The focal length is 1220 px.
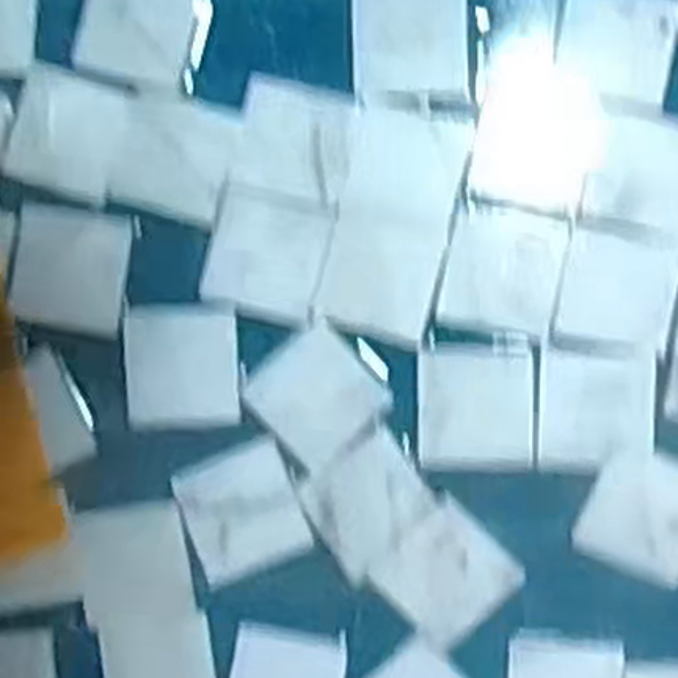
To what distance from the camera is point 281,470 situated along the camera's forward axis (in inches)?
20.62

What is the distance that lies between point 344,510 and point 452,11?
0.214m

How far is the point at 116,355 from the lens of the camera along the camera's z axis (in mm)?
520

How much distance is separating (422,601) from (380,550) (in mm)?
28

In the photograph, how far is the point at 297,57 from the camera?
0.504 m

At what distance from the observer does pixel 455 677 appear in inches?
20.93

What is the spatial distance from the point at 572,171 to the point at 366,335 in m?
0.109

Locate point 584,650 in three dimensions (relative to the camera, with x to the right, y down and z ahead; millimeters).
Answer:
(102, 128, 532)

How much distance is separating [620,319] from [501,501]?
3.57 inches

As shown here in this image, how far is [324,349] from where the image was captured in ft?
1.695

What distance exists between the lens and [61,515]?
53.1cm

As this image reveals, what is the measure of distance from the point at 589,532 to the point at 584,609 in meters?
0.033

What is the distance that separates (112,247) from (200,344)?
0.056 metres

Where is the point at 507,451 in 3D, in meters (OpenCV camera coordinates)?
(0.070, 0.045, 0.518)

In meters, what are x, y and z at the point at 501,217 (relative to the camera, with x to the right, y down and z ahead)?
(0.068, -0.051, 0.508)

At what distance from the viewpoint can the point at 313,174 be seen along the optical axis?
1.661 ft

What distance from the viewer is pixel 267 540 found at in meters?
0.527

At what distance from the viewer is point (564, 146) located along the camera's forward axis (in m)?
0.505
